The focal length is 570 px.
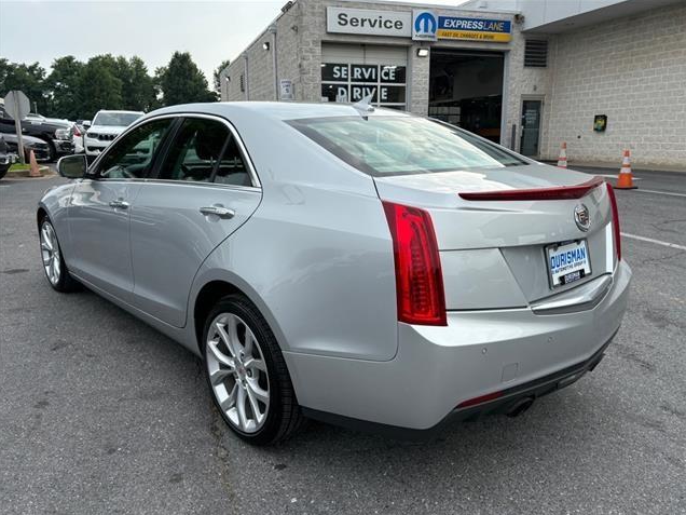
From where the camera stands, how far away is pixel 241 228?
255cm

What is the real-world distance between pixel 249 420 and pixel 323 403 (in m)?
0.55

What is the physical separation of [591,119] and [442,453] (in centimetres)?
2040

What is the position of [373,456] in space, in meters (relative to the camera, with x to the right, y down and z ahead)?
(0.14, 0.90, 2.58)

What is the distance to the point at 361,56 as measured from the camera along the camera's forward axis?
19.6m

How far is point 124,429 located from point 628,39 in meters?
20.2

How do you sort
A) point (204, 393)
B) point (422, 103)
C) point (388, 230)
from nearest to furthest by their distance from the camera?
point (388, 230) → point (204, 393) → point (422, 103)

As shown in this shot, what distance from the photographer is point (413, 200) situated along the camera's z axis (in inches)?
81.4

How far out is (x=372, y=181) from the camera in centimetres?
222

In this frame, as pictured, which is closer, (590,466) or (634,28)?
(590,466)

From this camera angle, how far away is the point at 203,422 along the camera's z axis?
9.53ft

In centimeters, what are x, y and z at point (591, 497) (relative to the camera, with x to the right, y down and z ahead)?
(99, 95, 226)

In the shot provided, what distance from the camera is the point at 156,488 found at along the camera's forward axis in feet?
7.77

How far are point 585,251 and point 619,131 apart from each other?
19.2 metres

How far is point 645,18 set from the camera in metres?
17.7

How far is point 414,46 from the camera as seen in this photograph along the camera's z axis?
19.8 meters

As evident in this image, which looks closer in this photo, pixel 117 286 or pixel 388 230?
pixel 388 230

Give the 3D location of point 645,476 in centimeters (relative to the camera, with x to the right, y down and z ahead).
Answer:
(126, 91, 238)

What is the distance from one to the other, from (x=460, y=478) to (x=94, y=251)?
293cm

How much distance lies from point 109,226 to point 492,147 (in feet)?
8.12

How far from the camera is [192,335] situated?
301cm

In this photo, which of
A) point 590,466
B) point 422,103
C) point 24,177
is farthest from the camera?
point 422,103

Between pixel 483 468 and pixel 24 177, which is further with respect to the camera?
pixel 24 177
